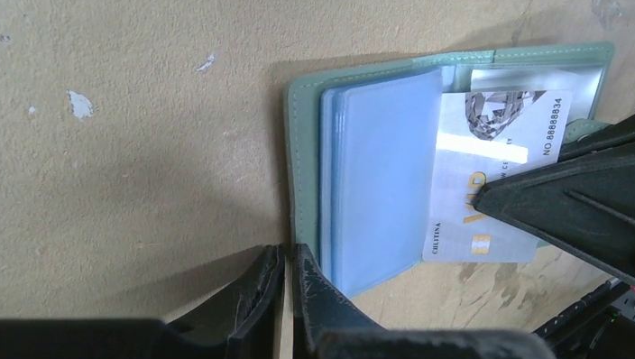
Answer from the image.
### Is the surface at x=54, y=124 nearer the camera than the surface at x=317, y=234 is?
yes

### What's the camera's distance to the surface at x=322, y=63 in millimeters?
approximately 137 millimeters

### Which is the closer of the two, the surface at x=203, y=231 or the surface at x=271, y=339?
the surface at x=271, y=339

### More than 89 millimeters between the camera and the surface at x=617, y=143?
yes

### I'd like the distance from the camera to the surface at x=558, y=112. (in millimeters)
approximately 160 millimeters

